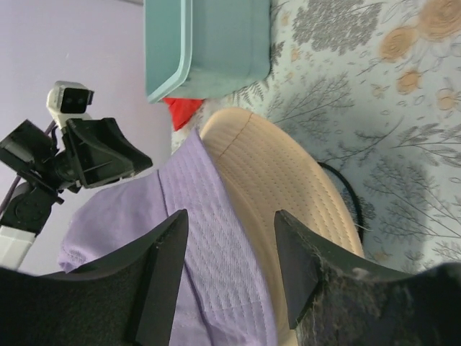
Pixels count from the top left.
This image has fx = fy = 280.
Operator: Along the viewing direction, how far away is the tan hat?
Options: 22 centimetres | 13 centimetres | 8 centimetres | 37 centimetres
Robot: 22 centimetres
Operator: Determine whether the tan hat is positioned to the right of the gripper in the frame.
Options: No | Yes
Robot: Yes
